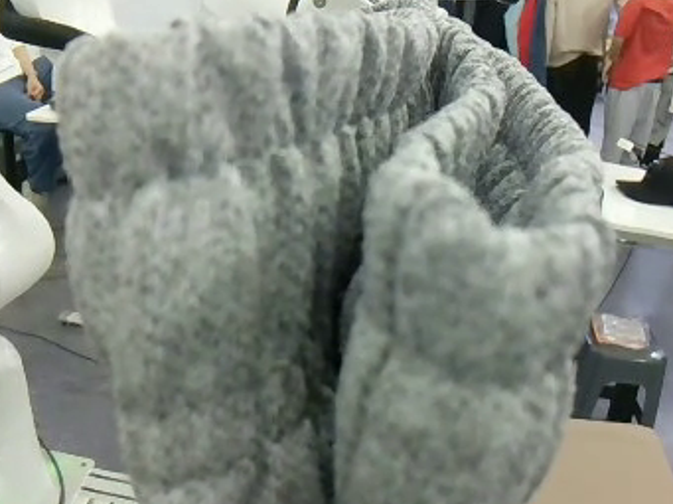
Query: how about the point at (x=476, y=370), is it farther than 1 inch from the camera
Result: yes
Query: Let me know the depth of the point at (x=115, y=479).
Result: around 917 millimetres
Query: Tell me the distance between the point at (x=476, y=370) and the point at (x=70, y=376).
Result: around 2534 millimetres
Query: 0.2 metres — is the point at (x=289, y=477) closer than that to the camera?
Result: yes
